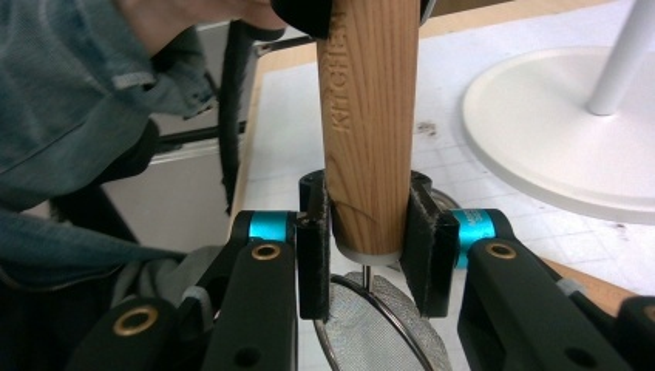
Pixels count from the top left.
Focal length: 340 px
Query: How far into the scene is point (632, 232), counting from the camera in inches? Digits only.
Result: 8.2
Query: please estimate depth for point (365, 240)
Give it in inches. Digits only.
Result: 3.7
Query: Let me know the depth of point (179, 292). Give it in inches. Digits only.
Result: 12.8
